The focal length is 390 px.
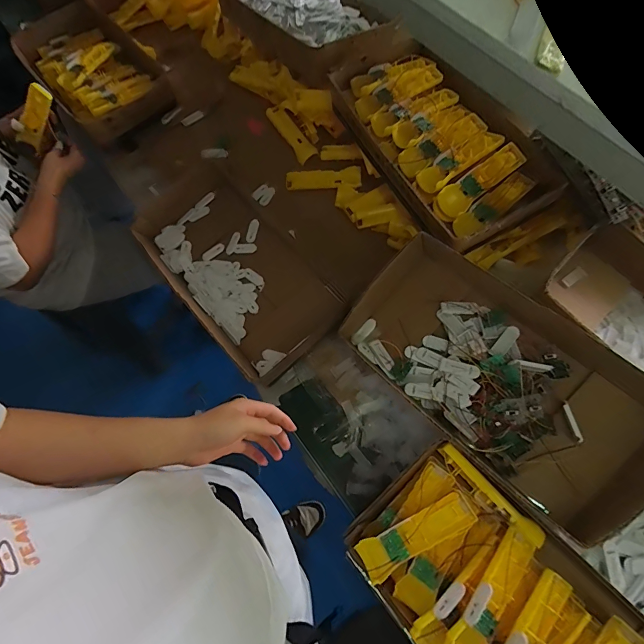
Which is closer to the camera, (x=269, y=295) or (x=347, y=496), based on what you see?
(x=347, y=496)

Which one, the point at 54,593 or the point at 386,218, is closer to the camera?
the point at 54,593

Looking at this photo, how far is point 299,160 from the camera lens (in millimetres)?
871

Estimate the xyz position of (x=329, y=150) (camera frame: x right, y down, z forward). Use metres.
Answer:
(0.016, -0.391, 0.881)

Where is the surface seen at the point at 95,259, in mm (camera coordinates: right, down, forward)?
(-600, -165, 1023)

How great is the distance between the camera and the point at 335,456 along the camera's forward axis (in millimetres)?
650

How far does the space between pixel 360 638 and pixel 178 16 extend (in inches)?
85.10

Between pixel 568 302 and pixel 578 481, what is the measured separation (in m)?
0.271

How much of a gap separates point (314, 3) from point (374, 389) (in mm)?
885

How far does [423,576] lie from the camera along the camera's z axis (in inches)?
20.25

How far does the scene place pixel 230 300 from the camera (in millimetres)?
747

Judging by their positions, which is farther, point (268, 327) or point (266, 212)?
point (266, 212)

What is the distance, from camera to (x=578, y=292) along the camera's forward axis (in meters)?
0.633

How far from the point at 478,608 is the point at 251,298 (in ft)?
1.892

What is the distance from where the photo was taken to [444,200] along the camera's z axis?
0.647m

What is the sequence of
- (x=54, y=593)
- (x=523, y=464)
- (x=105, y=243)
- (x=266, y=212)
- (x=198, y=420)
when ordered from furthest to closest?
(x=105, y=243) > (x=266, y=212) > (x=523, y=464) > (x=198, y=420) > (x=54, y=593)

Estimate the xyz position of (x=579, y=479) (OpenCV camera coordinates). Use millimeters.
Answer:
(364, 223, 547)

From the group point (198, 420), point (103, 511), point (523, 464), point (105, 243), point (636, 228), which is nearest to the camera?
point (103, 511)

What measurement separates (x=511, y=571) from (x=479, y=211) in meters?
0.530

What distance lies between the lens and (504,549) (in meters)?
0.480

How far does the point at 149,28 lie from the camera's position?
3.502 feet

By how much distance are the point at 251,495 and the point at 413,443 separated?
27.8 centimetres

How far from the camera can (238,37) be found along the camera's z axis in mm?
1016
